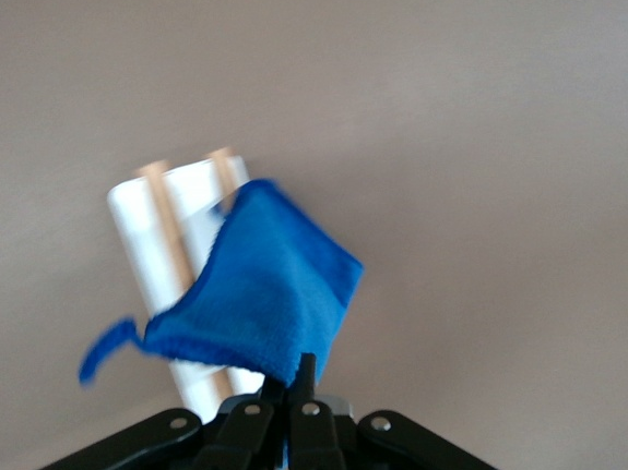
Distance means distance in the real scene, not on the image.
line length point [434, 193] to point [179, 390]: 30.6 cm
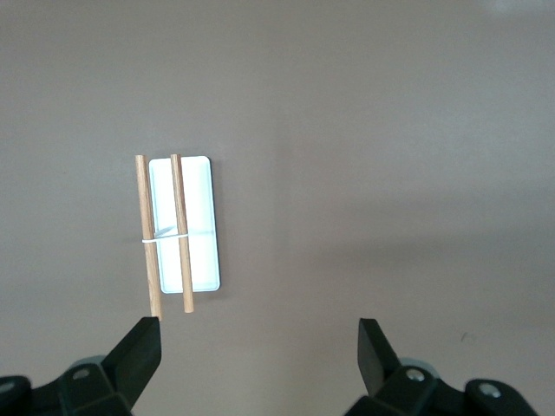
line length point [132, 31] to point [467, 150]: 61.8 cm
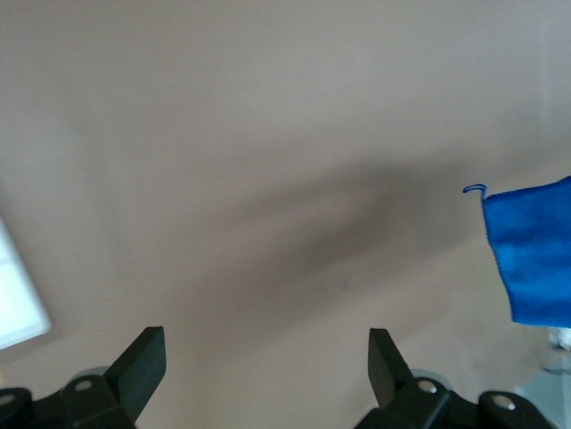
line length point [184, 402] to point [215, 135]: 41.9 cm
